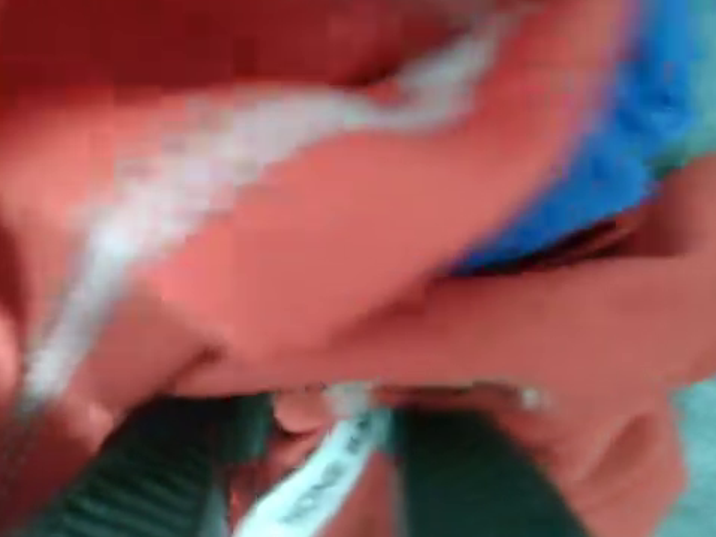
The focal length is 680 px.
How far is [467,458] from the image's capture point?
3.94 inches

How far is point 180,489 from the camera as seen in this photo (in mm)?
93

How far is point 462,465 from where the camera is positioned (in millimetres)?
99

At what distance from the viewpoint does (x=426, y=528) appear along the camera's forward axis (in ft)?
0.281

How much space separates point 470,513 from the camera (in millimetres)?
89

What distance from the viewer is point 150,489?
92mm

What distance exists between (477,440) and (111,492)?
5.3 cm

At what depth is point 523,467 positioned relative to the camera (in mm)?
99

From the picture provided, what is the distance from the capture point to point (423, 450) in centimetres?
10.2

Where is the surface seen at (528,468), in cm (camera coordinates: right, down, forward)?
(2.4, 2.8, 9.8)

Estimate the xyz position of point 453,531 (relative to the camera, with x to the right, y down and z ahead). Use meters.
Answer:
(0.012, 0.032, 0.086)

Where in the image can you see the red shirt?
(301, 193)

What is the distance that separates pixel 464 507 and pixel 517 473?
0.012 m
